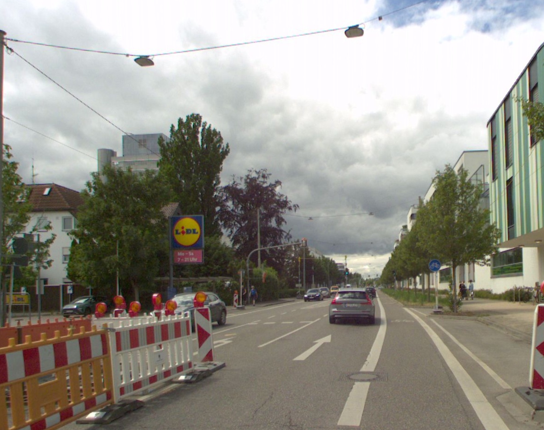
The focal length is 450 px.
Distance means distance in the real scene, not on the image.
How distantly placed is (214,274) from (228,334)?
29785mm

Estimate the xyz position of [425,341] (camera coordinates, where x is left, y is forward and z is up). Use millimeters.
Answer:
(-4049, 11080, -3246)

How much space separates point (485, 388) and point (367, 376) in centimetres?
186

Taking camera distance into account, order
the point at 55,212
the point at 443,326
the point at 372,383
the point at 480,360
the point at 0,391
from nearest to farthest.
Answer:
the point at 0,391 → the point at 372,383 → the point at 480,360 → the point at 443,326 → the point at 55,212

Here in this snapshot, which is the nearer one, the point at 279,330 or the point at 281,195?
the point at 279,330

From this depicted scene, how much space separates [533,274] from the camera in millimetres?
28198

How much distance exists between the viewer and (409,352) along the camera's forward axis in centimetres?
923

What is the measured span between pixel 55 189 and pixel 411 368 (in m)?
42.8

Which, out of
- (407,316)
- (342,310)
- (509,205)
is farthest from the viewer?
(509,205)

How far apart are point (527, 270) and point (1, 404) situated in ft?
107

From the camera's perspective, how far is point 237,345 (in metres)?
11.8

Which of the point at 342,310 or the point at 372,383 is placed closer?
the point at 372,383

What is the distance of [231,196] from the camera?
239 ft

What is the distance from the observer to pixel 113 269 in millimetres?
31332

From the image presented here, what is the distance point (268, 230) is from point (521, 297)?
43.5 meters

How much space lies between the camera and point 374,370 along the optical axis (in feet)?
24.0

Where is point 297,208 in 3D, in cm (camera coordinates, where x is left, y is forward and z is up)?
(-427, 6952, 76)

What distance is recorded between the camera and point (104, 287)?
3416 centimetres

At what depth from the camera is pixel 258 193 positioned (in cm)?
7006

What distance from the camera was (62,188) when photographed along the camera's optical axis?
45.7m

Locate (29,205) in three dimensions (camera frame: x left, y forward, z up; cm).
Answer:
(951, 2006, 22)

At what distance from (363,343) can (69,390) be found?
7640 mm

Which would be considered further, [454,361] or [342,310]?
[342,310]
